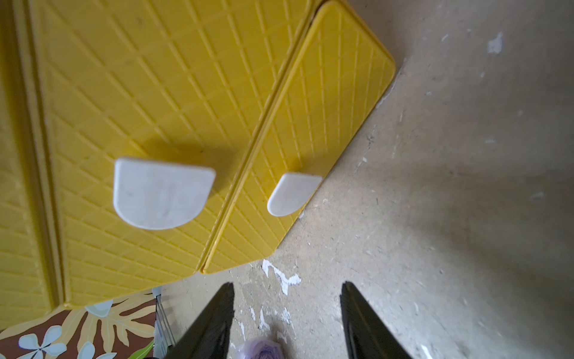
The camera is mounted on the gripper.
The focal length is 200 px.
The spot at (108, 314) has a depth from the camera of 584 millimetres.
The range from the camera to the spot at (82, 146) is 66 millimetres.
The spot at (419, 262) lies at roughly 114 millimetres from the camera.
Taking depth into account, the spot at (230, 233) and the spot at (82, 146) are 93 millimetres apart.
